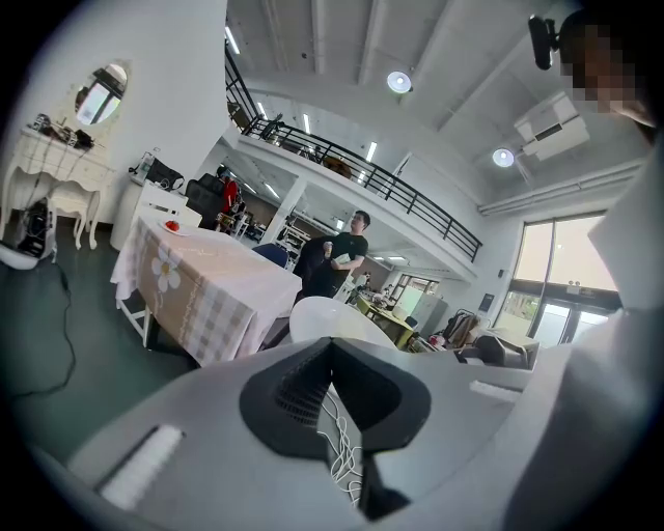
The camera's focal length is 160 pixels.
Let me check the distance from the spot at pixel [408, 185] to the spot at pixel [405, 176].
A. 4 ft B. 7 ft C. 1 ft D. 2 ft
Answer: C. 1 ft
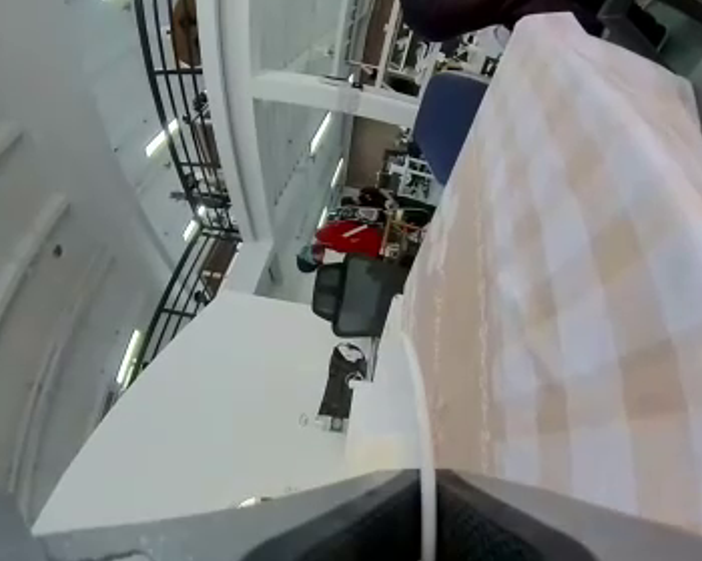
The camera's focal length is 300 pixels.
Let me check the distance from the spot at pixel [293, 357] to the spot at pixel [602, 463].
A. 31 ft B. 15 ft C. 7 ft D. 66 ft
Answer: C. 7 ft
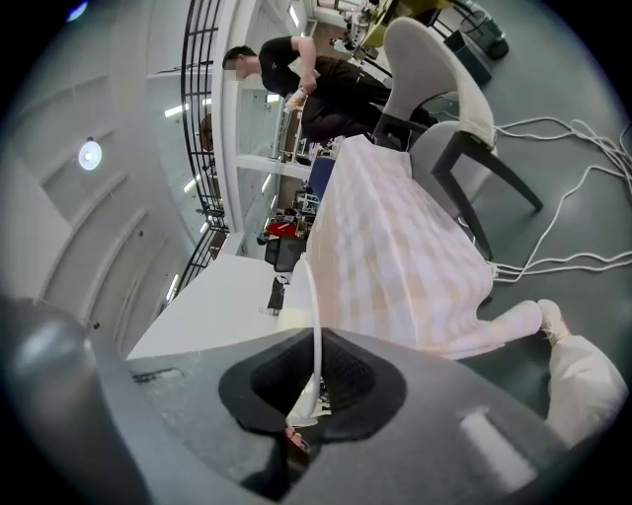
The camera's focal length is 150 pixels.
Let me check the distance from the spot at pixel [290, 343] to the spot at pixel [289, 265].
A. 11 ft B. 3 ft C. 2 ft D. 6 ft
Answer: D. 6 ft
